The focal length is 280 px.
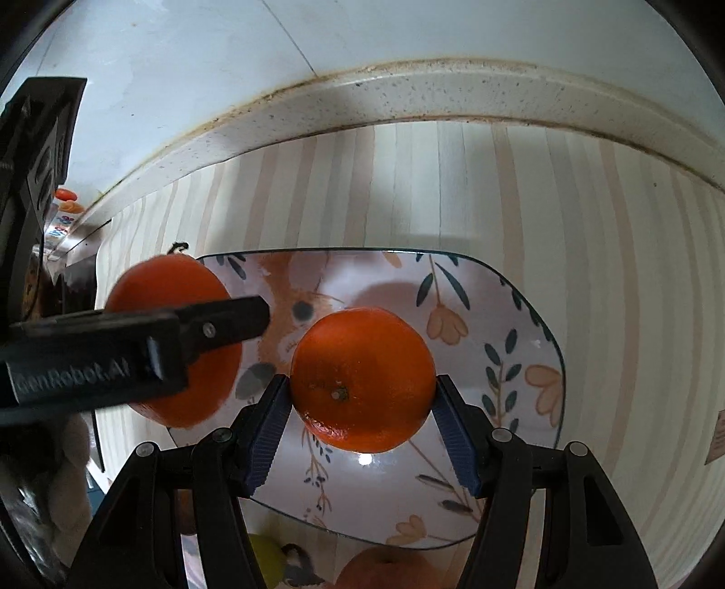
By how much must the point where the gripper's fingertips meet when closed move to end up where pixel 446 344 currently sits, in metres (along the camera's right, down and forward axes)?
(0.043, -0.018, 0.006)

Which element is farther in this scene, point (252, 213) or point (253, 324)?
point (252, 213)

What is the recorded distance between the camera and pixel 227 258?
0.164 meters

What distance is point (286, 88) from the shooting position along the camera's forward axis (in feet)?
0.491

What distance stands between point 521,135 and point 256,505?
33.3 centimetres

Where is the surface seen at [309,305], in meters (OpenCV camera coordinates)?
(-0.029, -0.001, 0.161)

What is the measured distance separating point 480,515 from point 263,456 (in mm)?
113

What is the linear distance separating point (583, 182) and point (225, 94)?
0.260 meters

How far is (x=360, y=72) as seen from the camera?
0.434 feet

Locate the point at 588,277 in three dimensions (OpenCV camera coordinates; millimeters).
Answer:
(131, -18, 120)

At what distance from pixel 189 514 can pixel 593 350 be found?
0.306m

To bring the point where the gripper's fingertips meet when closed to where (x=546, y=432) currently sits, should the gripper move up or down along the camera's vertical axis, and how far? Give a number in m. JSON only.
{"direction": "down", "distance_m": 0.020}

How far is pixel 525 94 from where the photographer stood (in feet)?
0.377

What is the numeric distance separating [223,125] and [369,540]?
0.998 ft

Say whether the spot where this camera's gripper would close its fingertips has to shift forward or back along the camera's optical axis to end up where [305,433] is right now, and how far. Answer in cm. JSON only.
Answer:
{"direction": "forward", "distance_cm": 2.6}

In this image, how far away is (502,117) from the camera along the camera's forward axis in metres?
0.142

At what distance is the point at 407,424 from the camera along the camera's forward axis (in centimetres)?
9.3

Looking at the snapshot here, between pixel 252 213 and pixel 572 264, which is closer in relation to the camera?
pixel 572 264

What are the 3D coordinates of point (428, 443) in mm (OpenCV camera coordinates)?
(37, 71, 132)

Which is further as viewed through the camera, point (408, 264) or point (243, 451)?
point (408, 264)

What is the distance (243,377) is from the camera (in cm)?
17.4

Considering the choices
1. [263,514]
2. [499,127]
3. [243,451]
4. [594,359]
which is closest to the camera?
[243,451]

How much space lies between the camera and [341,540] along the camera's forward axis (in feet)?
0.478

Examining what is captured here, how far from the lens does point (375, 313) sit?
4.13 inches

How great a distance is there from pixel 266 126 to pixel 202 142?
0.067m

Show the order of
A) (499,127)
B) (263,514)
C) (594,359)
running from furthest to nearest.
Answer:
(263,514)
(499,127)
(594,359)

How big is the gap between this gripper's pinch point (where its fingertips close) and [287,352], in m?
0.057
